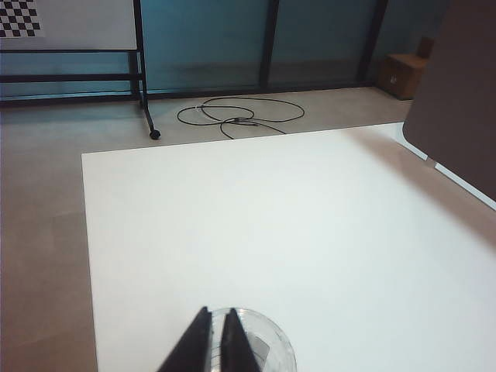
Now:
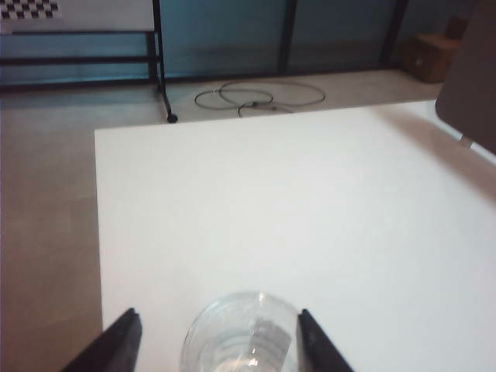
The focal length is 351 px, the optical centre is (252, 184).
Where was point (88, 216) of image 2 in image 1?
[70, 234]
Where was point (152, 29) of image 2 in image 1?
[134, 47]
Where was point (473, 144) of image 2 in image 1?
[437, 164]
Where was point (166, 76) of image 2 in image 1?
[148, 92]
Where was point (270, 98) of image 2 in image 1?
[252, 115]
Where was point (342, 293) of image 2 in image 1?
[317, 305]
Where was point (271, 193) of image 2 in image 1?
[252, 213]
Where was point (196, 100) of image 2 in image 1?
[178, 116]
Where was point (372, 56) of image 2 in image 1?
[348, 74]
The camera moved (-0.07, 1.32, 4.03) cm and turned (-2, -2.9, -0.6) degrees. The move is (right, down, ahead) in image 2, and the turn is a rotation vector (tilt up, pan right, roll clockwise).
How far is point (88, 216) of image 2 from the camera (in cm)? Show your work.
In image 1: (70, 234)
Lens distortion: small
Without the rotation = (70, 234) rotated by (2, 2.9, 0.6) degrees = (92, 219)
Shift in x = 92 − 88 = 4 px, too small to triangulate
Depth ≈ 158.1 cm
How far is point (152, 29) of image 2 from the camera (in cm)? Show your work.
In image 1: (134, 47)
Lens distortion: small
Without the rotation = (134, 47) rotated by (2, 2.9, 0.6) degrees = (153, 34)
Shift in y = 34 − 29 = 5 px, too small to triangulate
Depth ≈ 216.4 cm
